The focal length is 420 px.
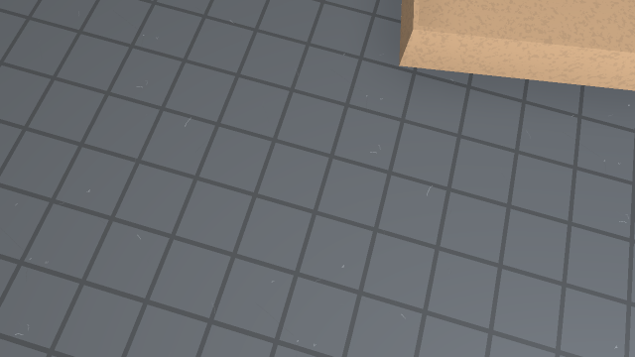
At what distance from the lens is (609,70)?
0.281 metres

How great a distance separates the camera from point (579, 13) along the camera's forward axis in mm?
316

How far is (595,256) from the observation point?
26.1cm

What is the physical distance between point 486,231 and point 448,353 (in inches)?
3.05

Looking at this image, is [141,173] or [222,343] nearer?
[222,343]

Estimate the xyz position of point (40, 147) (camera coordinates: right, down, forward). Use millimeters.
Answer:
(-179, -20, 270)

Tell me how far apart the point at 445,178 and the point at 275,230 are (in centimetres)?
11.5

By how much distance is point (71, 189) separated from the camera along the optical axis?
0.860 ft

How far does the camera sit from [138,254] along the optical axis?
25.1 centimetres

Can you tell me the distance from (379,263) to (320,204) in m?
0.051

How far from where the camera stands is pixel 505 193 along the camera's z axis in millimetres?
272

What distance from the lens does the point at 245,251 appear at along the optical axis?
10.00 inches

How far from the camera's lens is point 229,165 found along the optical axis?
0.889 ft

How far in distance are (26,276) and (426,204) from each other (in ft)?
0.800

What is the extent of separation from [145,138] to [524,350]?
26.6 cm

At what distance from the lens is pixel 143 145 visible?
0.896 feet

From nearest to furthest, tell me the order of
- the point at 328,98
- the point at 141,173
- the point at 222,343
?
the point at 222,343 → the point at 141,173 → the point at 328,98

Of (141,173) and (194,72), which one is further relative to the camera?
(194,72)

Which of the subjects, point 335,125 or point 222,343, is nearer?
point 222,343

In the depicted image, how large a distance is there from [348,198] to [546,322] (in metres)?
0.137

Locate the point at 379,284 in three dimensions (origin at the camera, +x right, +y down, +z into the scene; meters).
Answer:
(0.037, 0.063, 0.251)

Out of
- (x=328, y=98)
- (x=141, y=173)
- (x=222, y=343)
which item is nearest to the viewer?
(x=222, y=343)

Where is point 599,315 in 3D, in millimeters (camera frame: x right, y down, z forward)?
(168, 82, 250)
